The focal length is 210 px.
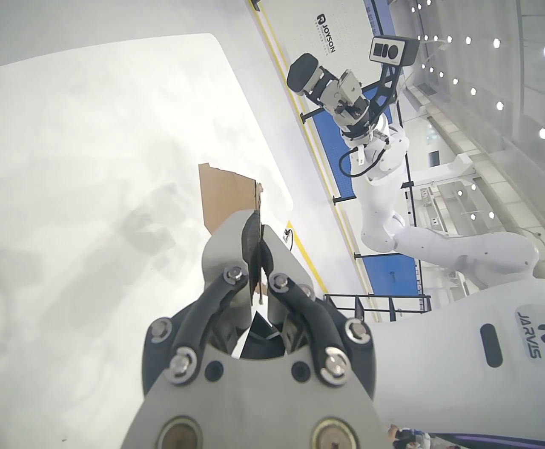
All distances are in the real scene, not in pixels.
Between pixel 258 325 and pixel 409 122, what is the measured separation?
648.7 centimetres

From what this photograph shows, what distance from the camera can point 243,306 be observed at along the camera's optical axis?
9.3 centimetres

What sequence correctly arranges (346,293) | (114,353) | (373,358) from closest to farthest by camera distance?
(373,358) < (114,353) < (346,293)

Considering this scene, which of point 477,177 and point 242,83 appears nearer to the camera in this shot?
point 242,83

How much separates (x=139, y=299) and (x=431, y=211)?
6289mm

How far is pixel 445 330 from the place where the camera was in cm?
35.3

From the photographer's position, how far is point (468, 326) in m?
0.325

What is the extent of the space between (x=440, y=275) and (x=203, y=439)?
5.549 meters

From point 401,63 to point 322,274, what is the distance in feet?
8.390

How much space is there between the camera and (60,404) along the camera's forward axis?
0.196 m

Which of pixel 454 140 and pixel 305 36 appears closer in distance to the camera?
pixel 305 36

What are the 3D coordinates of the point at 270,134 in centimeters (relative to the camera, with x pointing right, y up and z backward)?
(10.2, 94.3, -204.5)

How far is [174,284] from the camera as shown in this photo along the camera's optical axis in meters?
0.344

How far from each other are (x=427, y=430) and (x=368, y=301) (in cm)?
317.7

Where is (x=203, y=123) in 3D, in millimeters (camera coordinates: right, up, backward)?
(-128, 236, -453)

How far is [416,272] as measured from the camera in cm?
337.9

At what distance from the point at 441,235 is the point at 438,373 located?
1.147ft

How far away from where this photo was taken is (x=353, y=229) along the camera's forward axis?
3876 mm

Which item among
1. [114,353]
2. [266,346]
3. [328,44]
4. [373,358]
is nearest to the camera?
[373,358]

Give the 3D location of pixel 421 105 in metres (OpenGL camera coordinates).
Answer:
(4.389, 3.351, -5.245)

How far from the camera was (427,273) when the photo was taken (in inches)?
158.53

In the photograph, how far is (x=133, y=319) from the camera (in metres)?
0.282

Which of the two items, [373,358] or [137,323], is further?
[137,323]
